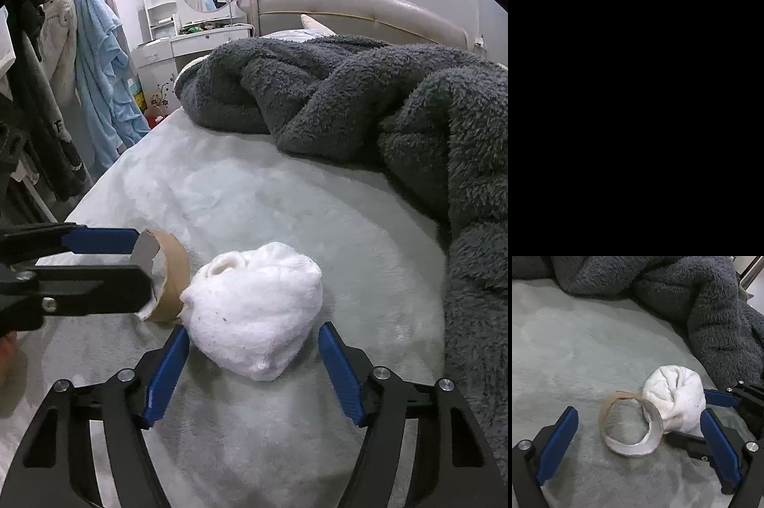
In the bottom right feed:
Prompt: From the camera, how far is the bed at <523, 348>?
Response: Approximately 6 in.

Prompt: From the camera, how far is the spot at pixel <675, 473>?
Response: Approximately 6 in.

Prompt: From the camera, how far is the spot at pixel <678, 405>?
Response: Approximately 6 in.

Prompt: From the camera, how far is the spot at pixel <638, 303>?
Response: Approximately 12 in.

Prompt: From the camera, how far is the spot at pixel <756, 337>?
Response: Approximately 11 in.

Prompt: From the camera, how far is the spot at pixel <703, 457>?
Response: Approximately 5 in.

